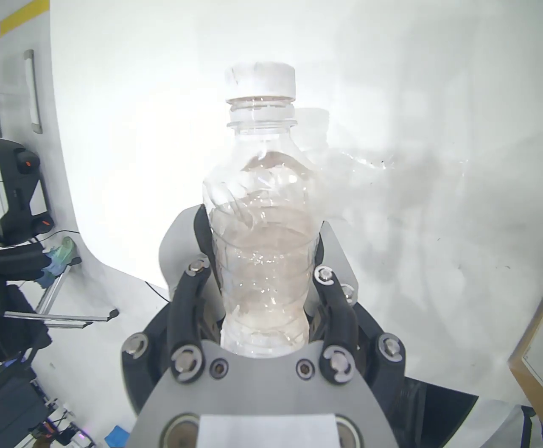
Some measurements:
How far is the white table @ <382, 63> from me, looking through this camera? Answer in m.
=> 0.111
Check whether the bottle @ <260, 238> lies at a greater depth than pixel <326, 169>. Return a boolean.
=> False
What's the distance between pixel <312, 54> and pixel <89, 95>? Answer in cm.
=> 21.7
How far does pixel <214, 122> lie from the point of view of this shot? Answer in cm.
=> 15.6
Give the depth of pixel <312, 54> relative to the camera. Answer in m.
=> 0.121
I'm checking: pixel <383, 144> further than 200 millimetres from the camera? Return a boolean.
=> False
